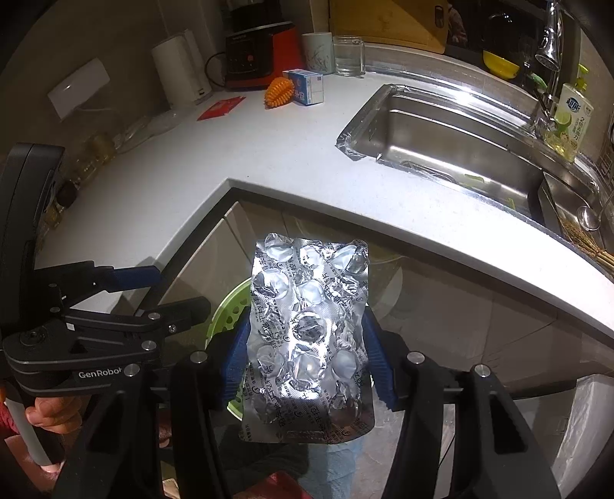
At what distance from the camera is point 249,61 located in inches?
18.25

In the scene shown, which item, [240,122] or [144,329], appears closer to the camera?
[144,329]

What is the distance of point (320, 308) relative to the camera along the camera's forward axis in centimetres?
11.3

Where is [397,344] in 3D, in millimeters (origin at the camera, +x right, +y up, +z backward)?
(36, -37, -84)

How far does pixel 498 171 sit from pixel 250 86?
2.390 feet

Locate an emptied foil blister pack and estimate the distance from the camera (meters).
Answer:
(307,334), 0.106 meters

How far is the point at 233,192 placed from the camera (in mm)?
327

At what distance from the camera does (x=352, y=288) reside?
0.12 metres

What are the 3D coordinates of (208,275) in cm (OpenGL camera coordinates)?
(-15.4, -3.6, -35.0)

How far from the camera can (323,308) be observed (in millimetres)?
113

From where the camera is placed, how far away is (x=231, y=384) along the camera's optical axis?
0.07m

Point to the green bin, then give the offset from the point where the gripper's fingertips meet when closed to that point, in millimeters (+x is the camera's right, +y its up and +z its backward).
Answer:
[230,307], offset (-129, -55, -247)

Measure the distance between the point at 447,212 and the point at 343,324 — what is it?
0.20 m

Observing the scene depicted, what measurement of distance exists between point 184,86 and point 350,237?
25.81 inches

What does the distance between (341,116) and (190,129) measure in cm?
33.7

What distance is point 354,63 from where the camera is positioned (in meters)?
0.50

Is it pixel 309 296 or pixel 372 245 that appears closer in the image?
pixel 309 296

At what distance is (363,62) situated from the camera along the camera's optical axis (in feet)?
1.57

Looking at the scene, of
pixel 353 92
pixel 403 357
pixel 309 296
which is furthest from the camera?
pixel 353 92
